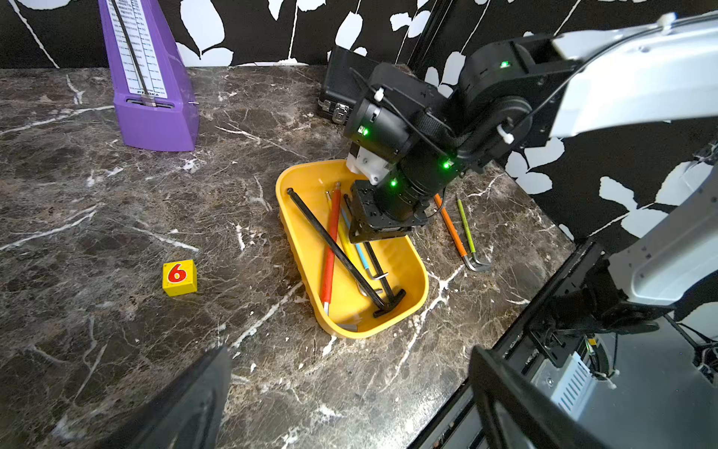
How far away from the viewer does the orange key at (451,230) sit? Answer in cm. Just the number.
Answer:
48.4
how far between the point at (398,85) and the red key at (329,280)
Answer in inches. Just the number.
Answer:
9.4
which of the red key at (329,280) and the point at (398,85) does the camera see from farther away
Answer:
red key at (329,280)
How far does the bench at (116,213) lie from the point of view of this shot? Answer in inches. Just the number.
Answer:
12.8
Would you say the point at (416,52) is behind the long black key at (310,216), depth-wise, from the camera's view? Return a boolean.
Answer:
true
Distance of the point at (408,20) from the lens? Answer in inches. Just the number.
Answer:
28.2
